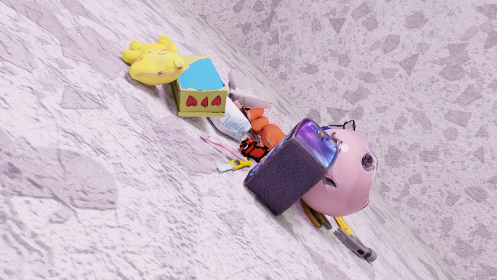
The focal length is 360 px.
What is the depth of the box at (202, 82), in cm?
93.4
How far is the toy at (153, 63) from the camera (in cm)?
87.5
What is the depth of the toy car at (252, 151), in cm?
101.9
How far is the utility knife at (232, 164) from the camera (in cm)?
87.4
